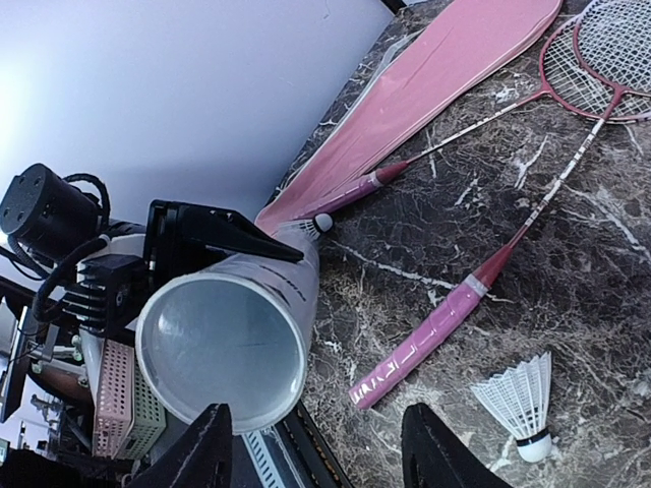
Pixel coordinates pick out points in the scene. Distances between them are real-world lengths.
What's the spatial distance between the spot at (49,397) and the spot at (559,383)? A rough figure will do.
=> 3784 mm
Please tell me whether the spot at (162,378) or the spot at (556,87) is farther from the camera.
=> the spot at (556,87)
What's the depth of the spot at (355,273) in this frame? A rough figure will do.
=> 437 mm
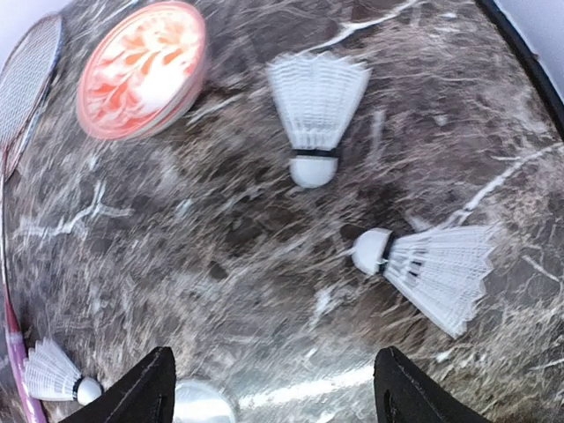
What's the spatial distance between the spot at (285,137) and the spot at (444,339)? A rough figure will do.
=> 181 mm
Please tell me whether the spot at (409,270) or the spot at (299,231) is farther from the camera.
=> the spot at (299,231)
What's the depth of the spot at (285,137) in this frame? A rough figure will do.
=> 211 mm
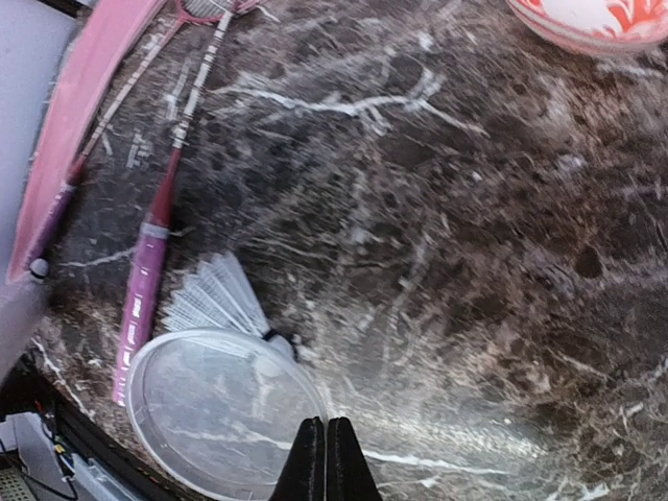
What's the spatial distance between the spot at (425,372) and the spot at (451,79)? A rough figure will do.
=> 174 mm
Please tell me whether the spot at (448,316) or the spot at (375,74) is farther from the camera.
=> the spot at (375,74)
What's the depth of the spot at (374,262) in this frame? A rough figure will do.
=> 206 mm
